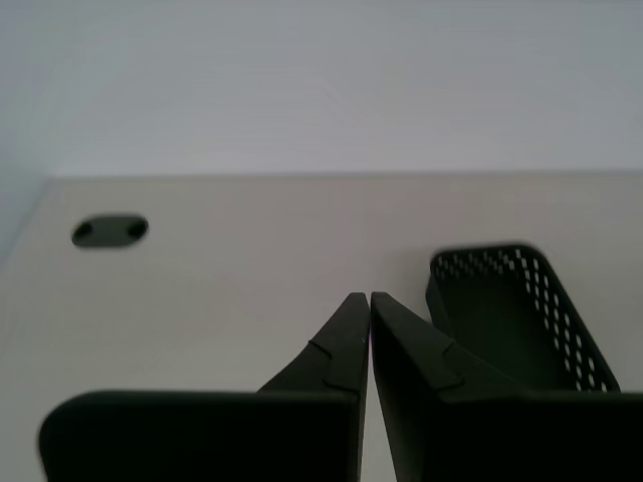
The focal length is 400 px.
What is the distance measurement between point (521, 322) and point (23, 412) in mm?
523

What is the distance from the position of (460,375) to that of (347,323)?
0.090 feet

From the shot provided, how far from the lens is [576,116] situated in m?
0.548

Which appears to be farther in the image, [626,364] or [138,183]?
[138,183]

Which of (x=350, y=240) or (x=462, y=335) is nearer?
(x=462, y=335)

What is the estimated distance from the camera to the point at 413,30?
456 millimetres

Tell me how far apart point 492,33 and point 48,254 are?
0.610m

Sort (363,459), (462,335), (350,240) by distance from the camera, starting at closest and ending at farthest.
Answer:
1. (363,459)
2. (462,335)
3. (350,240)

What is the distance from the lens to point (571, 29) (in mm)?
461

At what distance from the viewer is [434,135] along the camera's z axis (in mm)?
561

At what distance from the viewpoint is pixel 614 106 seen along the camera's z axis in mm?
538

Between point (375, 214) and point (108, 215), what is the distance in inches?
14.53

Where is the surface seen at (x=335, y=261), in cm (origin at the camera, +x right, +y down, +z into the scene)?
(0.7, 2.1, 49.7)

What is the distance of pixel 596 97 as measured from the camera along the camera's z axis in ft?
1.731

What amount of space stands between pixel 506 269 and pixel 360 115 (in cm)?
27.5

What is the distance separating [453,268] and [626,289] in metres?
0.216

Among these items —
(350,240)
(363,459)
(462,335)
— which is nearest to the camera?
(363,459)

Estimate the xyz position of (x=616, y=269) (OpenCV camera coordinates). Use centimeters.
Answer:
(36.3, 3.2, 49.5)

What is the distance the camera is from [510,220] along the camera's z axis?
548 mm

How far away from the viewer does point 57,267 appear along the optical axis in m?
0.484

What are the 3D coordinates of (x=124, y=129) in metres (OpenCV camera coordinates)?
(-0.276, -0.156, 0.526)

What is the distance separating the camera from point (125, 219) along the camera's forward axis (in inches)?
21.09

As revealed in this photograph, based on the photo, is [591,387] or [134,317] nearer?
[591,387]
